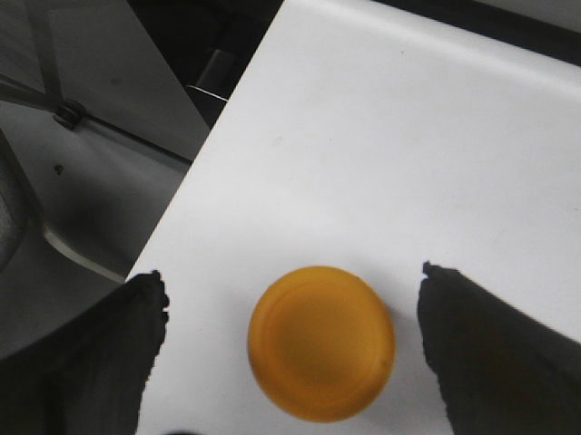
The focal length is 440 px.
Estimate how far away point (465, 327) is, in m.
0.094
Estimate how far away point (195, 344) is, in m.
0.192
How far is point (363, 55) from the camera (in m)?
0.224
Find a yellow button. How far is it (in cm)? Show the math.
Pixel: (321, 339)
Edge pixels: (248, 344), (394, 344)
Apparent size = 394 - 248 = 146 px
True size: about 3.8 cm
Distance = focal length * true size / apparent size = 440 * 3.8 / 146 = 11.5 cm
